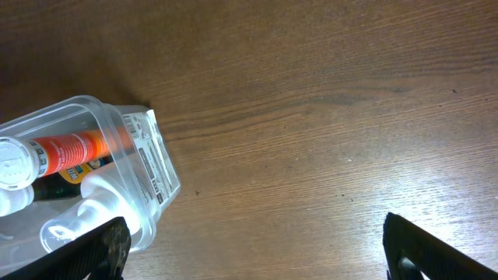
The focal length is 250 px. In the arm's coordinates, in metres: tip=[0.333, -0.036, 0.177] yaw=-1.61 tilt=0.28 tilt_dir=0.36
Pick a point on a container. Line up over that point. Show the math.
Container: at (137, 179)
Spot straight below the gripper: (266, 142)
Offset right in the picture ≈ -0.107 m
Offset up in the picture ≈ -0.020 m
Picture right, in the arm's axes = (cos(yaw), sin(yaw)) = (cos(-1.61), sin(-1.61)) = (-0.039, -0.999)
Picture up, in the arm's axes = (-sin(yaw), cos(yaw)) = (0.999, -0.039)
Move = offset right × picture right + offset up × picture up = -0.107 × (-0.039, -0.999) + (-0.020) × (0.999, -0.039) = (-0.016, 0.108) m
Target = tip + move = (0.333, -0.036) + (-0.016, 0.108) = (0.317, 0.072) m
Distance to move = √((-0.016)² + 0.108²) = 0.109 m
Lined up before the move (within 0.02 m)? 0.109 ≥ 0.02, so no
